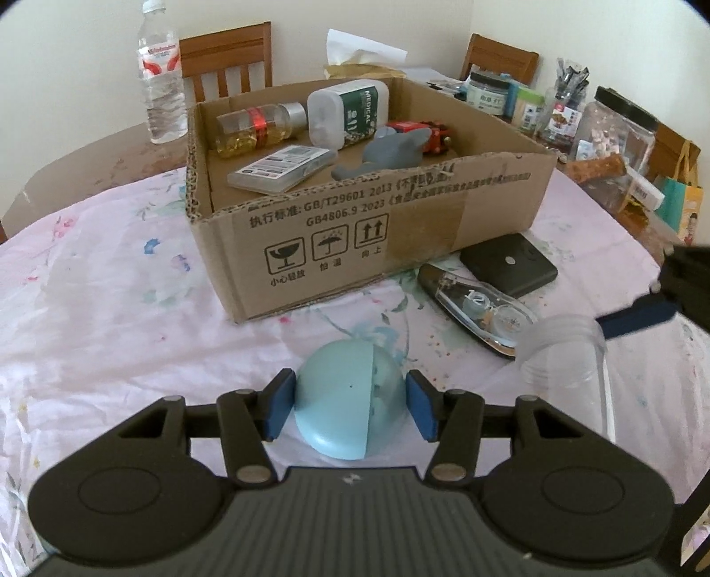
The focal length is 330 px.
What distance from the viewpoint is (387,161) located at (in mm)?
209

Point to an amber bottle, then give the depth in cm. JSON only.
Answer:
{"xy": [258, 129], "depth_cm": 28.0}

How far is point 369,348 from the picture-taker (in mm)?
155

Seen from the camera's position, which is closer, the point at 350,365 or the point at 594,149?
the point at 350,365

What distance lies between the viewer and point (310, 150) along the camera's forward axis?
27.8 centimetres

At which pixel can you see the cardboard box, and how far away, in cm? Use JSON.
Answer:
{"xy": [377, 231], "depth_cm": 17.8}

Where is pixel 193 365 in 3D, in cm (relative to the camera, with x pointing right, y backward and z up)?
(-8.7, -16.6, -3.7)

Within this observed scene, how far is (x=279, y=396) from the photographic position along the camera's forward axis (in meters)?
0.121

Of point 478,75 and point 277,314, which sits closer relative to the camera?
point 277,314

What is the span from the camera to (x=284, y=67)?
1009 millimetres

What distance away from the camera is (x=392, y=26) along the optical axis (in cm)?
101.1

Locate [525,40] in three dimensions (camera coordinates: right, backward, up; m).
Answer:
(0.695, -0.875, 1.027)

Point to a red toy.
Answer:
(433, 142)

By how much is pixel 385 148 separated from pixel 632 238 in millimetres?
312

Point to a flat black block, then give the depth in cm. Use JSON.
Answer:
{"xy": [508, 264], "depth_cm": 21.8}

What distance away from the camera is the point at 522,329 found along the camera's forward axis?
0.180 m

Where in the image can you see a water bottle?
(160, 84)

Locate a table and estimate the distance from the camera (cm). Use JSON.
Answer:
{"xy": [111, 311], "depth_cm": 18.5}

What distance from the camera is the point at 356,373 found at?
0.145 meters

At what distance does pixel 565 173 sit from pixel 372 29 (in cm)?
114.7

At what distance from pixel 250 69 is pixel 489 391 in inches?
48.27

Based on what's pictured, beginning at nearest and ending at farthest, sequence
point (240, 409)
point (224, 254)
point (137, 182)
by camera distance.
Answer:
point (240, 409)
point (224, 254)
point (137, 182)

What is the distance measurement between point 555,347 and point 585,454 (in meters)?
0.094
